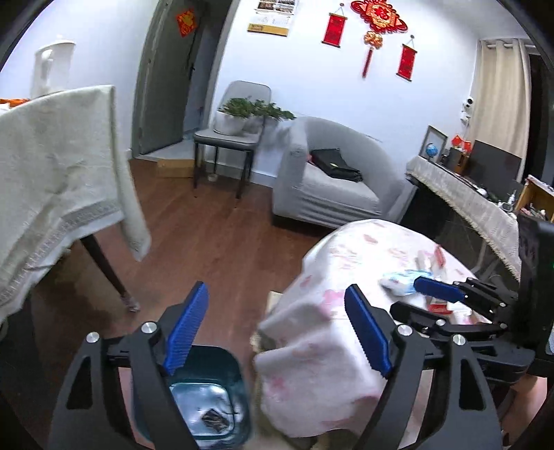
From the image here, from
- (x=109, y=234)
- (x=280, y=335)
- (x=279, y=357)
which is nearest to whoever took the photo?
(x=279, y=357)

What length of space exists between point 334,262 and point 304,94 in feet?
4.890

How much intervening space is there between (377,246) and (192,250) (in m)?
0.843

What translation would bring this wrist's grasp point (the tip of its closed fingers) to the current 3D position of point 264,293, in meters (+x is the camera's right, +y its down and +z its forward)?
(-0.047, 0.230, 0.732)

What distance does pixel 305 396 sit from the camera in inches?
8.26

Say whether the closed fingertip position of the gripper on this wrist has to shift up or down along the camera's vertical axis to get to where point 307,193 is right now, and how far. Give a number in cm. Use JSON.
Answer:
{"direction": "up", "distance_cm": 22.4}

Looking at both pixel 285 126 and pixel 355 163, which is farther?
pixel 285 126

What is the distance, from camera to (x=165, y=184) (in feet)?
4.665

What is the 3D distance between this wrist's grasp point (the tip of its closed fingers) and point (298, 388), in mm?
207

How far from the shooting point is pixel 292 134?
1039 millimetres

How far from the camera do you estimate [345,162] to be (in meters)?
1.404

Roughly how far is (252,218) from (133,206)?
0.919 meters

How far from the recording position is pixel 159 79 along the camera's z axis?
1537mm

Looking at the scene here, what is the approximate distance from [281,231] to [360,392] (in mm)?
1125

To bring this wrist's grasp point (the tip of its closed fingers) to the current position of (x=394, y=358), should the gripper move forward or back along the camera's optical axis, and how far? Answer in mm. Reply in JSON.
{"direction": "back", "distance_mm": 72}

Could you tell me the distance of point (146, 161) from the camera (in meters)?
1.702

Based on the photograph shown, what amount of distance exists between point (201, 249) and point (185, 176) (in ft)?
2.750

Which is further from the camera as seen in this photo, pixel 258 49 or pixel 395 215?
pixel 395 215

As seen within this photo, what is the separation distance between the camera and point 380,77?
116.5 centimetres

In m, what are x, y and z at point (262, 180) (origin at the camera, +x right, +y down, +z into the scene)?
(-0.105, -0.405, 1.734)

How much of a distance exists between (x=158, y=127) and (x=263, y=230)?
181.9 centimetres

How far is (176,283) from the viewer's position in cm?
78.5

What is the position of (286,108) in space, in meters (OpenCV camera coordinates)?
(0.082, -0.916, 1.419)

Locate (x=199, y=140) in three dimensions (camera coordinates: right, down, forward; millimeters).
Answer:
(-462, -543, 1156)

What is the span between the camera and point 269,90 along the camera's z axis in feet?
4.328

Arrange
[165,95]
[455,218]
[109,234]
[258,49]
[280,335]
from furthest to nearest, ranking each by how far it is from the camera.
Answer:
[165,95] > [455,218] > [258,49] > [109,234] > [280,335]

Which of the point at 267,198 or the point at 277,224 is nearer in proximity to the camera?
the point at 277,224
